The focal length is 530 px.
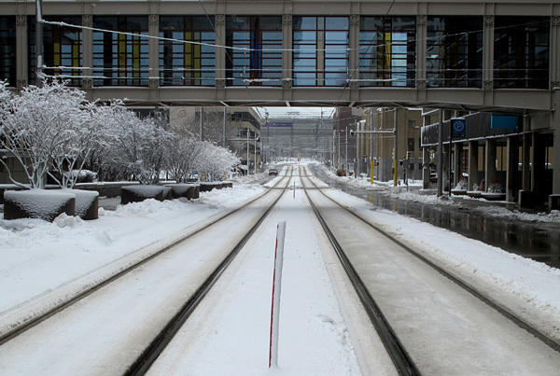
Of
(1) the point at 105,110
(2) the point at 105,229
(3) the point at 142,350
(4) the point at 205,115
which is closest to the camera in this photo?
(3) the point at 142,350

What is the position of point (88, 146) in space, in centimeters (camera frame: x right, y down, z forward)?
(-792, -174, 2189)

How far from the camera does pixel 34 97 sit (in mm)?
17906

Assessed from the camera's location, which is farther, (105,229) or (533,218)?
(533,218)

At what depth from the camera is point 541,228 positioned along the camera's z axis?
19.2m

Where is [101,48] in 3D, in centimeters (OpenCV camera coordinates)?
(-920, -716, 2728)

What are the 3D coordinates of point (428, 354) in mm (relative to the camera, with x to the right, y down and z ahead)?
(1545, 1724, 5500)

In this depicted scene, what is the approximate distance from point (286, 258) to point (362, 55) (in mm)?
18480

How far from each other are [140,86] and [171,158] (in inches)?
222

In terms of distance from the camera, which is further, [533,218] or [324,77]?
[324,77]

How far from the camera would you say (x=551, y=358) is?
5430mm

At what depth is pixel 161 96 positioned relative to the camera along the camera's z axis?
2597cm

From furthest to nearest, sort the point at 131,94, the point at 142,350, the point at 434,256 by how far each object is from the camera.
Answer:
the point at 131,94 → the point at 434,256 → the point at 142,350

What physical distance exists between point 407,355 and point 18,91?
1021 inches

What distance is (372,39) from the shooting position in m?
26.5

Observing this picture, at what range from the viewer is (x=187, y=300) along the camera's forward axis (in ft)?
24.6

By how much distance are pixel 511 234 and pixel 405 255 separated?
6.76m

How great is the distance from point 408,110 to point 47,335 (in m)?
76.7

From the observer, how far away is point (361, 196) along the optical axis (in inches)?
1676

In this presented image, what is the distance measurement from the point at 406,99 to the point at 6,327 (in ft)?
72.4

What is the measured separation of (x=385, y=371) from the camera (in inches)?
195

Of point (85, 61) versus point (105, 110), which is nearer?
point (105, 110)

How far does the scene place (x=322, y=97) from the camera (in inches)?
1010
